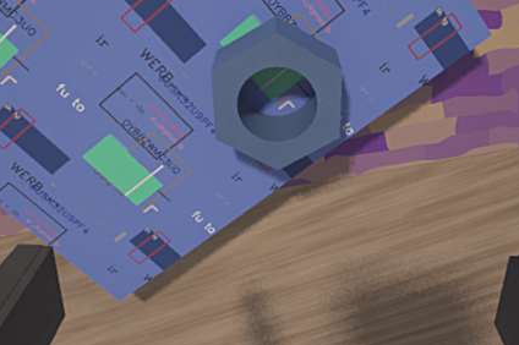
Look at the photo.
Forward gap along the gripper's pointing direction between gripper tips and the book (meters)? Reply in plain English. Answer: 0.10 meters ahead.
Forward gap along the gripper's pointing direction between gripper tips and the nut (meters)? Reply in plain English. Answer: 0.09 meters ahead.
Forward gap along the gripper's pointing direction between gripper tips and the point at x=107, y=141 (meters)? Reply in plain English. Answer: 0.10 meters ahead.
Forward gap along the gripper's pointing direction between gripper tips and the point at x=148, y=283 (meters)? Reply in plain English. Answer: 0.12 meters ahead.
